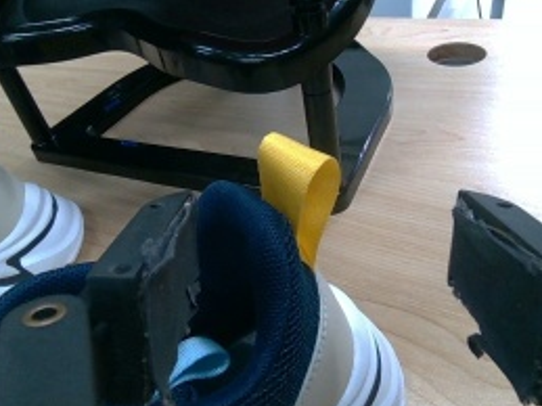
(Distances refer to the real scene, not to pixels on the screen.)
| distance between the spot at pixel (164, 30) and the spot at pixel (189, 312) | 0.18 m |
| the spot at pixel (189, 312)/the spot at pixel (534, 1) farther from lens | The spot at pixel (534, 1) |
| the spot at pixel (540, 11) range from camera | 1.72 m |
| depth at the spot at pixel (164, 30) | 0.23 m |
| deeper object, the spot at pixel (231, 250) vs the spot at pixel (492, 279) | The spot at pixel (231, 250) |
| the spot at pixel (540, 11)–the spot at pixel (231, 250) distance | 2.06 m |
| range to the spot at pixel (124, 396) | 0.07 m |
